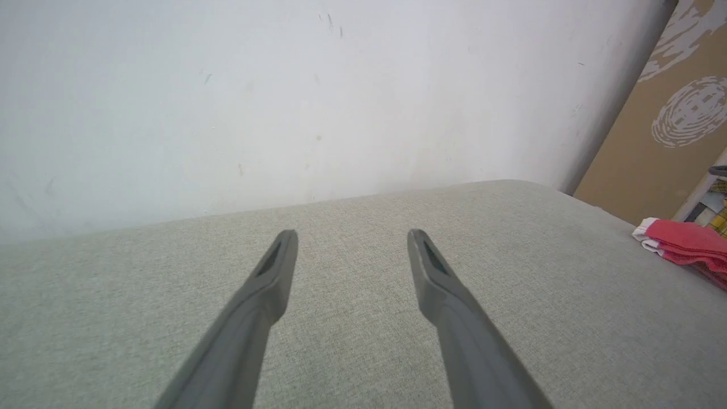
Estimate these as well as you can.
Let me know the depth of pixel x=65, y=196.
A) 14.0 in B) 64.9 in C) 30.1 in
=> A
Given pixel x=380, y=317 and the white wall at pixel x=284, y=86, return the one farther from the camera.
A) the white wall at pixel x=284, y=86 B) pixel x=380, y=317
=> A
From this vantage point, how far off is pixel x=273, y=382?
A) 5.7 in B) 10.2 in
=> A
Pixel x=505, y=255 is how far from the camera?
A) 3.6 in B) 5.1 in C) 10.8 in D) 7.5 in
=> C
